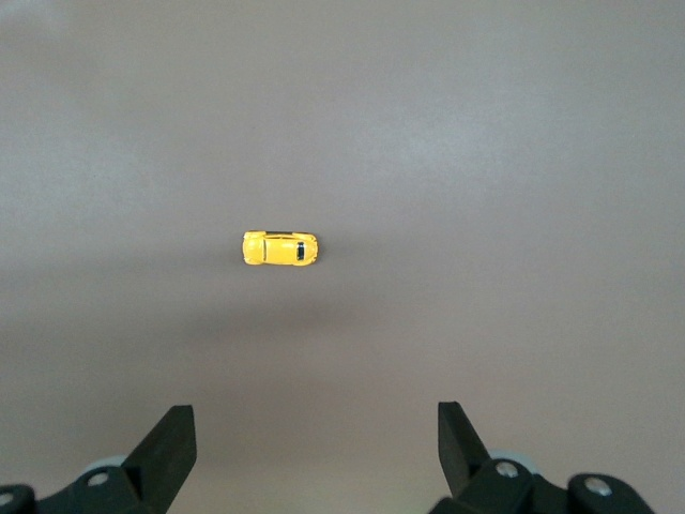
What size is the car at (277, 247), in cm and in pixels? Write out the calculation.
Physical size ≈ 10.3 cm
Endpoints: (243, 247), (317, 248)
Size in the image = √((317 − 243)² + (248 − 247)²) = 74 px
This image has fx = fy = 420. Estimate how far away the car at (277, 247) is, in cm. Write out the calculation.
Depth = focal length × physical size ÷ size in the image = 420 × 10.3 ÷ 74 = 58.5 cm
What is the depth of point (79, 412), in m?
0.67
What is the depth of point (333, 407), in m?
0.64
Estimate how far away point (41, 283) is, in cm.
64.1
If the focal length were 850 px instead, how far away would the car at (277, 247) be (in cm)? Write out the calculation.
Depth = focal length × physical size ÷ size in the image = 850 × 10.3 ÷ 74 = 118.3 cm
